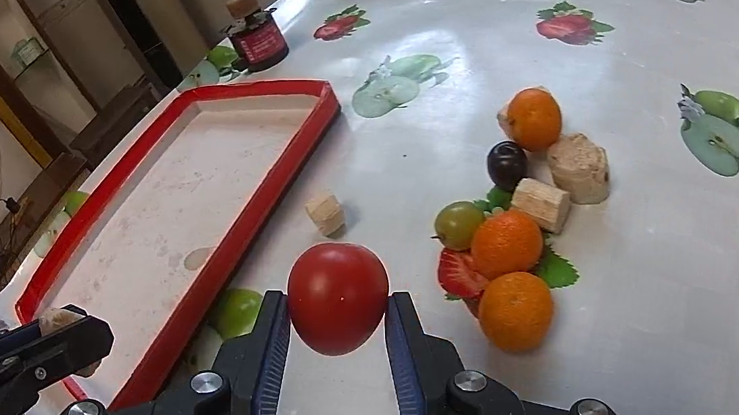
<question>If the red tomato located at (x=336, y=284) is going to bump into the beige crumbly block located at (x=577, y=162) by moving sideways, it has to move which way in the picture, left or right?</question>
<answer>right</answer>
<question>Is it wrong to say that the red tomato located at (x=336, y=284) sits right of the small beige block located at (x=547, y=205) from the camera's point of view?</question>
<answer>yes</answer>
<question>If you ran a tape measure from the lens to each object, which of the beige crumbly block located at (x=577, y=162) or the red tomato located at (x=336, y=284) would give the larger reading?</question>
<answer>the beige crumbly block</answer>
